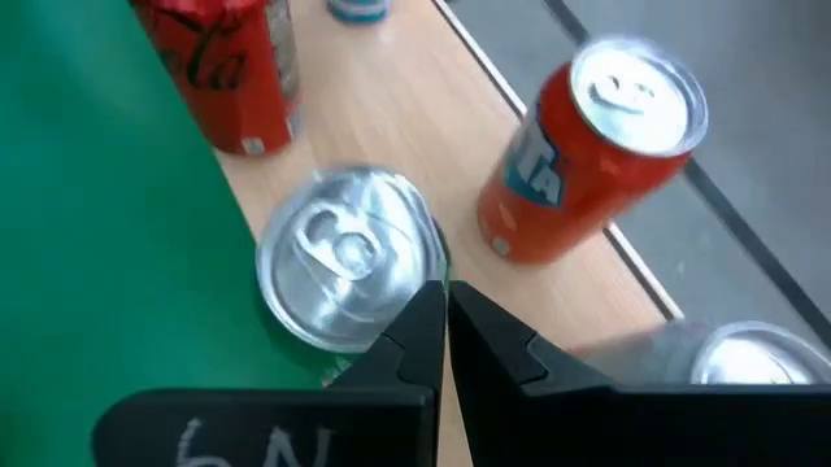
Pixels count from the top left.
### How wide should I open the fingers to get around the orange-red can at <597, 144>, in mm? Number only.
57

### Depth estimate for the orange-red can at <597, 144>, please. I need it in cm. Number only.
15.2

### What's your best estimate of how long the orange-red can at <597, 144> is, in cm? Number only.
12.6

